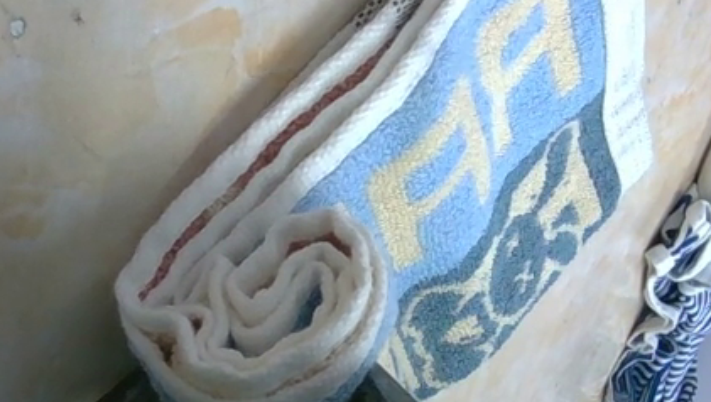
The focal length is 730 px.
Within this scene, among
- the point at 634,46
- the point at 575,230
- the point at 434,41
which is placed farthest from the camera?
the point at 575,230

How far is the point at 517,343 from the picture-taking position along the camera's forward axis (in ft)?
1.198

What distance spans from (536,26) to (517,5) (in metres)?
0.011

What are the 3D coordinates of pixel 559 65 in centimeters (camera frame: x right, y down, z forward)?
(5.0, -3.3, 19.5)

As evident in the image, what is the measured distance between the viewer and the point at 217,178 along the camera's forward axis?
5.17 inches

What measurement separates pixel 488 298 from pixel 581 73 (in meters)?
0.065

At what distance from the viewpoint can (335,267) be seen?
129 millimetres

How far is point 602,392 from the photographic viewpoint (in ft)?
2.194

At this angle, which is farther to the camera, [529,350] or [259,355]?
[529,350]

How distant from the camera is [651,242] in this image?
0.532 metres

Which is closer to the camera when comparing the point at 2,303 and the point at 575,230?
the point at 2,303

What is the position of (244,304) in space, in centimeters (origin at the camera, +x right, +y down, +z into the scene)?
(-2.0, 1.8, 12.5)

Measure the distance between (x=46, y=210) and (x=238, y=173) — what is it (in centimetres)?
3.7

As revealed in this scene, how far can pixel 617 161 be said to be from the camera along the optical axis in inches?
9.61

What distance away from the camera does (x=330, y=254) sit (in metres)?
0.130

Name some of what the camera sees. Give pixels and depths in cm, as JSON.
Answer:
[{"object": "blue towel", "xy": [468, 179], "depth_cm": 17.8}]

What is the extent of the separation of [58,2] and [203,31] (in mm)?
28

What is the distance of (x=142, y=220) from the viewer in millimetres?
125
